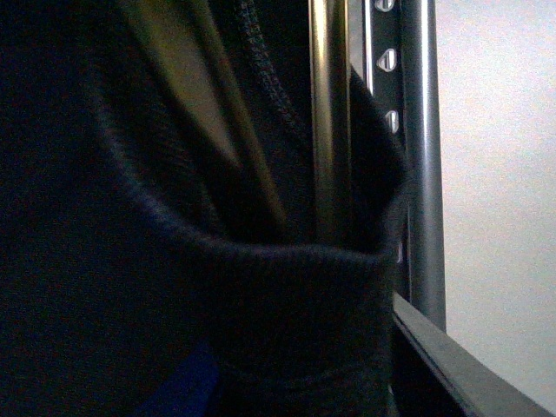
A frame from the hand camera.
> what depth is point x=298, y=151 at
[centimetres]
9.3 cm
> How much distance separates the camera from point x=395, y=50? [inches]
10.8 in
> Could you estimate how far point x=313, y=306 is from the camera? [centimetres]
6.1 cm
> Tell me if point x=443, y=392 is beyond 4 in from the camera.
no
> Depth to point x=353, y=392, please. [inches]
2.4 in
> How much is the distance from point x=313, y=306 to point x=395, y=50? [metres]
0.274 m
